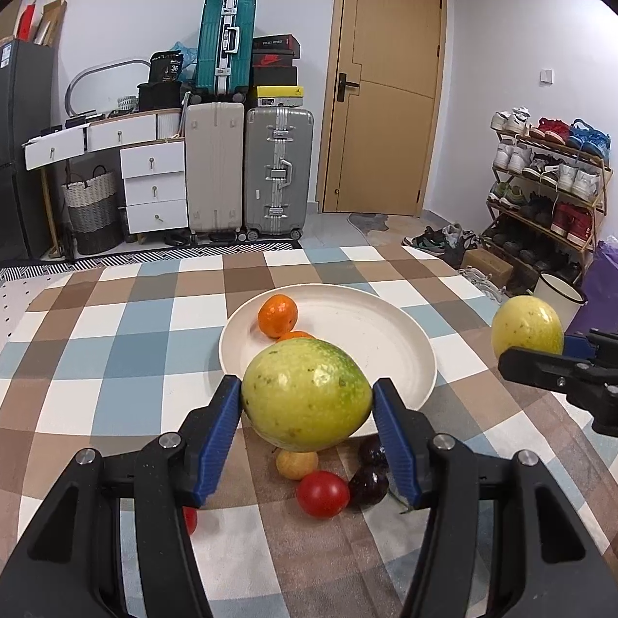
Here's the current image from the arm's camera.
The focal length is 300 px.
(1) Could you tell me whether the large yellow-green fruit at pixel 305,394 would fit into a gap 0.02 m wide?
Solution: Nope.
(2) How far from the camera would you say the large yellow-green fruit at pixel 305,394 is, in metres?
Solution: 0.099 m.
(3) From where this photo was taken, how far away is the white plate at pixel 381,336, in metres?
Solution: Approximately 0.310 m.
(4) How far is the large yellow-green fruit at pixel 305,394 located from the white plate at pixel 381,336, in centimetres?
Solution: Roughly 22.5 cm in a straight line.
